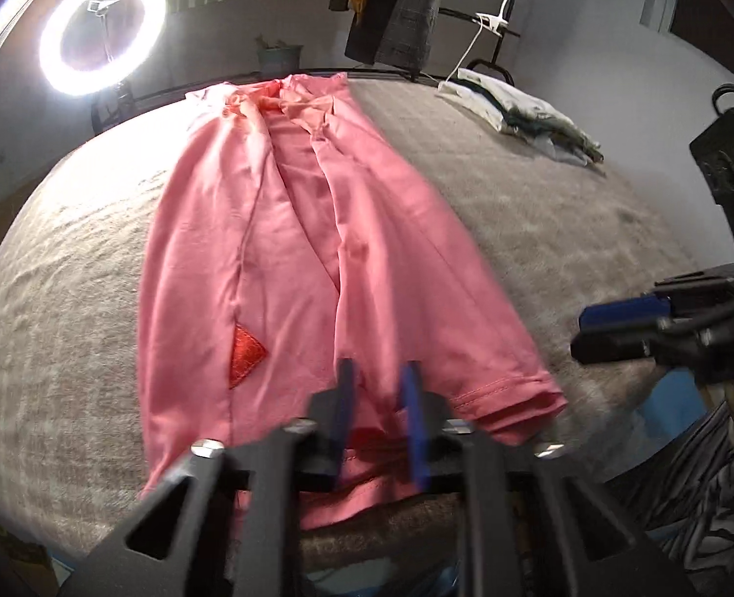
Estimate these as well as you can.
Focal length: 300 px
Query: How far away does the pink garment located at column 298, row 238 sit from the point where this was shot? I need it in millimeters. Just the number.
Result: 181
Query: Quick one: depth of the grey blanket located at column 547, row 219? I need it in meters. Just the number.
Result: 0.252
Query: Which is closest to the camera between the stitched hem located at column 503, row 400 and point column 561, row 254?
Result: stitched hem located at column 503, row 400
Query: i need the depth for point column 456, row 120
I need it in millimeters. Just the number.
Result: 385
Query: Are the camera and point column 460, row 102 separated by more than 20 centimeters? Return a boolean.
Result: true
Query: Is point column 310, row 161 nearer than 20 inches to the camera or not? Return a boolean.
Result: true
